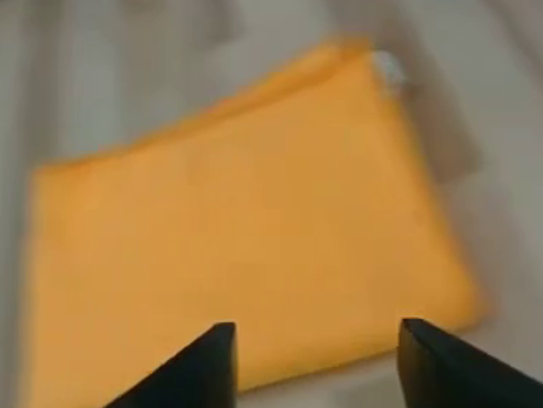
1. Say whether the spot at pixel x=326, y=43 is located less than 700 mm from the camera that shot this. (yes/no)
Yes
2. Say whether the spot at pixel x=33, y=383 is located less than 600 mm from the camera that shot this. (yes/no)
Yes
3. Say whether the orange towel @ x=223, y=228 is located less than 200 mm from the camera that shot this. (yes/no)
No
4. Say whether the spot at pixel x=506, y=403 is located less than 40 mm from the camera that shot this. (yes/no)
No
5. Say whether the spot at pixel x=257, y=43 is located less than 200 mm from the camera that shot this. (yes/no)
No
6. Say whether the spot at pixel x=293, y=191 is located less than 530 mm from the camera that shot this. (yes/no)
Yes
